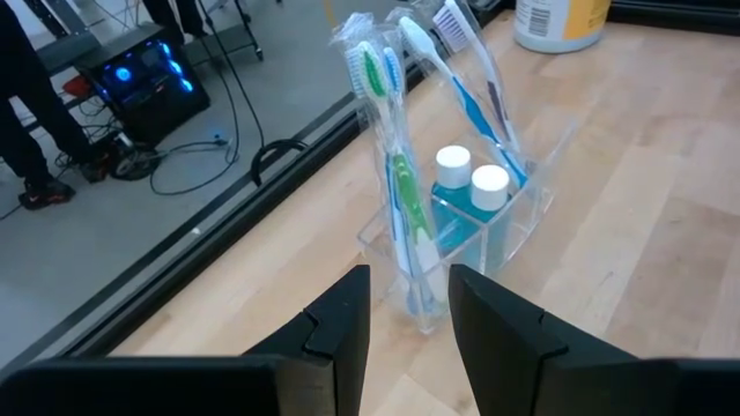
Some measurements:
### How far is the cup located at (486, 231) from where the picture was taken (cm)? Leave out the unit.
23.3

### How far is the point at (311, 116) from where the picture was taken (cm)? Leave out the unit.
202.4

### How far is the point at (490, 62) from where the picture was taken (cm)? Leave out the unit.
24.5

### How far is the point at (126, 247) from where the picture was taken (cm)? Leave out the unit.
162.7

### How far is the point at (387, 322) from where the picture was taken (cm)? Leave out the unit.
28.1

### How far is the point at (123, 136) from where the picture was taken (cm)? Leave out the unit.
209.5

